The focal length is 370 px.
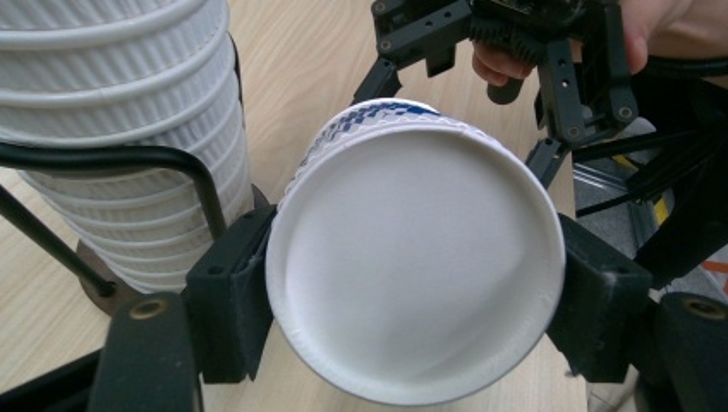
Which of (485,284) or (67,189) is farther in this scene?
(67,189)

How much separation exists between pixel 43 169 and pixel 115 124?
0.02 meters

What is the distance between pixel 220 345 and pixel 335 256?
0.03 m

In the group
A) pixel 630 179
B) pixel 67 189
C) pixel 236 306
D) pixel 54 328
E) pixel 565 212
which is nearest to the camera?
pixel 236 306

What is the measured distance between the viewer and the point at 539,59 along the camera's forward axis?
0.17 meters

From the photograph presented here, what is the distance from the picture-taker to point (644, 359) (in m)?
0.07

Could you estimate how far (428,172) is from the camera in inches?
2.95

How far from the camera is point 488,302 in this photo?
8.2cm

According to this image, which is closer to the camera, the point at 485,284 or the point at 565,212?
the point at 485,284

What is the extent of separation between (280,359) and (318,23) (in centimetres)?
34.0

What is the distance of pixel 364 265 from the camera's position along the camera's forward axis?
7.9 cm

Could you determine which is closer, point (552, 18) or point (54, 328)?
point (552, 18)

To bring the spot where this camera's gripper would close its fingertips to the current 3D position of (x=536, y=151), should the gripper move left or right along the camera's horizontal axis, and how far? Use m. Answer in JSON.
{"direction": "right", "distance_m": 0.065}

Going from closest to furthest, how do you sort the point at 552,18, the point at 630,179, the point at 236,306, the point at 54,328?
the point at 236,306
the point at 552,18
the point at 54,328
the point at 630,179

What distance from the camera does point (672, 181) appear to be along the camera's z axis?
4.034ft

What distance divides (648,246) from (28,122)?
2.027 feet

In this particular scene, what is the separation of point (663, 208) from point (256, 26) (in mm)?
1544

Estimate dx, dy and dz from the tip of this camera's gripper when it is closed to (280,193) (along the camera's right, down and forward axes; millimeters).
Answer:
(-68, -17, 147)

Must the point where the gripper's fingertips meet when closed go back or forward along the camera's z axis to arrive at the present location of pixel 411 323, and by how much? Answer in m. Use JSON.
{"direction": "back", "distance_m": 0.031}

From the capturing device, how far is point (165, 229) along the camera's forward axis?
14.0cm

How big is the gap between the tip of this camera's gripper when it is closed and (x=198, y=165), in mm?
65

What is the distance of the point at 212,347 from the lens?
71 millimetres

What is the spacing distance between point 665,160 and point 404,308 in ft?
5.19

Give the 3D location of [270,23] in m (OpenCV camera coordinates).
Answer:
(-0.096, -0.187, 0.378)

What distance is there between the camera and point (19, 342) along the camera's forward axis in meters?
0.18

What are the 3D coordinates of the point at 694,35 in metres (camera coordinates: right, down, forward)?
(0.195, -0.101, 0.219)

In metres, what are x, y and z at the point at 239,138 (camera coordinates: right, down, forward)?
(-0.050, -0.027, 0.148)
